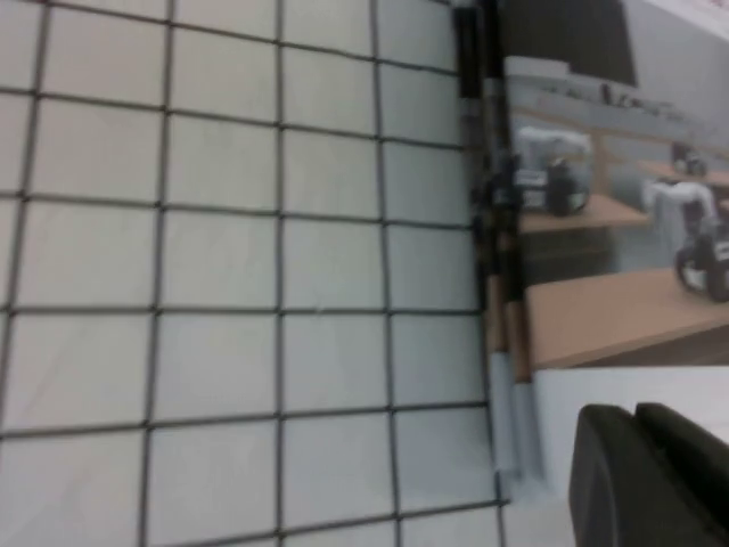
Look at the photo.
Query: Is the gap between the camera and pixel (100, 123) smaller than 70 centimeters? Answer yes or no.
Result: yes
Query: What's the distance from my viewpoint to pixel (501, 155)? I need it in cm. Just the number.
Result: 37.4
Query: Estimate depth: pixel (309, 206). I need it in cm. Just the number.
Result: 34.6
